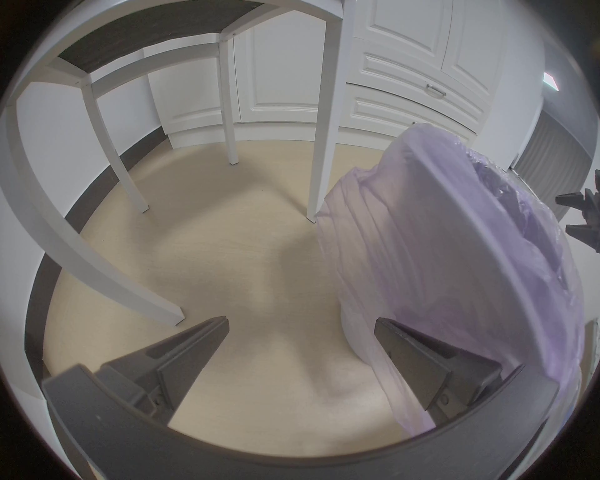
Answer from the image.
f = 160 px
(1) Which has the lower depth value, the point at (225, 296) or the point at (178, 141)?
Solution: the point at (225, 296)
(2) Quick one: depth of the point at (182, 298)? No need to be exact. Say it as you would aloud.
Solution: twenty-four centimetres
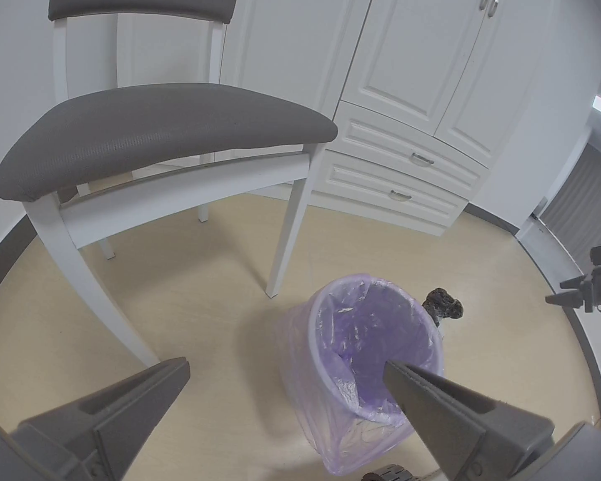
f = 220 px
(3) Which has the lower depth value, the point at (133, 289) or the point at (339, 297)?
Solution: the point at (339, 297)
(4) Quick one: depth of the point at (258, 251)? No need to be exact. Say it as you would aloud.
Solution: sixty-seven centimetres
